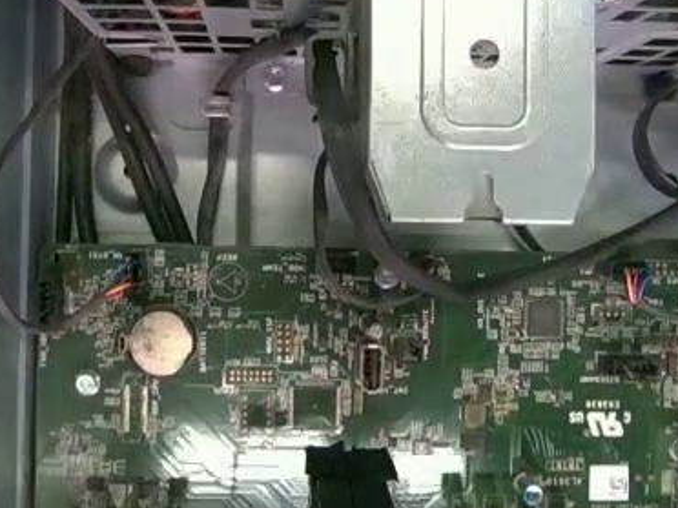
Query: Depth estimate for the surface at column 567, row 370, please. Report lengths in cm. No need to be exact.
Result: 24 centimetres
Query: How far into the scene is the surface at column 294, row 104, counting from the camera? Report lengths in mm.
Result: 245 millimetres
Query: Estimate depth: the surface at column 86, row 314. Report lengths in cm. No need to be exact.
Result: 22 centimetres
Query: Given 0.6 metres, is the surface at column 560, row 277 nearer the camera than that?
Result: Yes
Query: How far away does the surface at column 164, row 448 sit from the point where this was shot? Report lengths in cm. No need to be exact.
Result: 24 centimetres
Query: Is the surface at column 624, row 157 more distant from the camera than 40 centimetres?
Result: No
